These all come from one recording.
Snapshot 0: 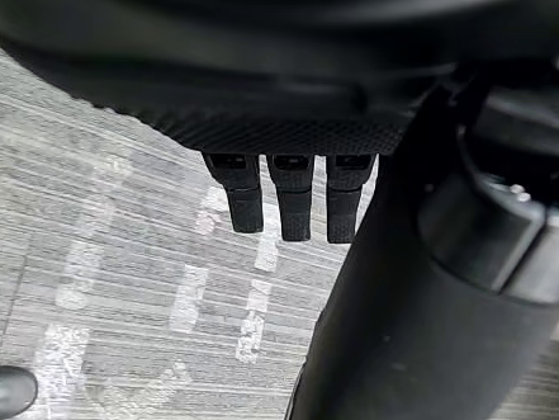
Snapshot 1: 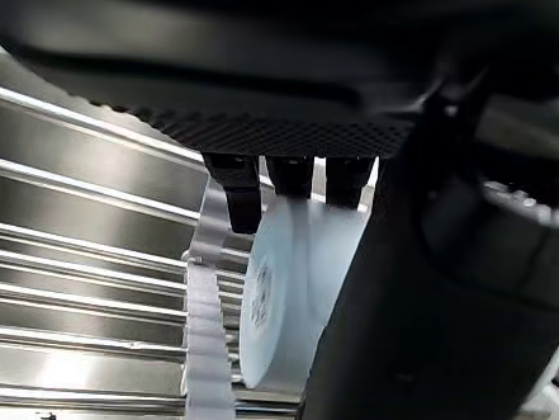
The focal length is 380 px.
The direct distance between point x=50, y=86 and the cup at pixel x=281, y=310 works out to 23 centimetres.
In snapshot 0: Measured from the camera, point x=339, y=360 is 6 centimetres away.
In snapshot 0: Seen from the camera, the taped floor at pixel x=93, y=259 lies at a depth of 57 centimetres.
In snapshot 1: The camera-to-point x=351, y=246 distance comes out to 12 centimetres.
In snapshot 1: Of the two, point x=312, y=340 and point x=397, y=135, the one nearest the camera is point x=397, y=135.
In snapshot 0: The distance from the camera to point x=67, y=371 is 55 centimetres.
